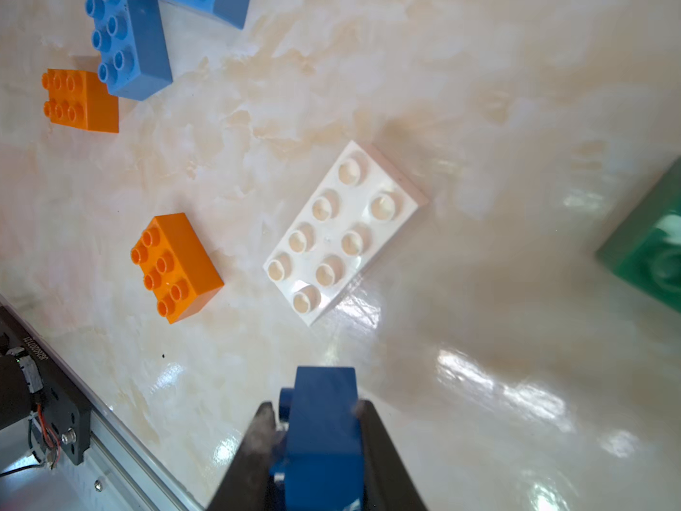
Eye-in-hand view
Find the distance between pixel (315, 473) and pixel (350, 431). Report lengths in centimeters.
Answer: About 1.1 centimeters, straight-line.
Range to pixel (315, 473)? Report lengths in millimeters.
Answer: I'd estimate 67 millimeters.
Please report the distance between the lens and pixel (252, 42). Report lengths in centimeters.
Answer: The camera is 14.1 centimeters from pixel (252, 42).
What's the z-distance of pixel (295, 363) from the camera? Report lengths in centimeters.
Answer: 16.1 centimeters.
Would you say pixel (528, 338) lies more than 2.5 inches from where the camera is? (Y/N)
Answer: Y
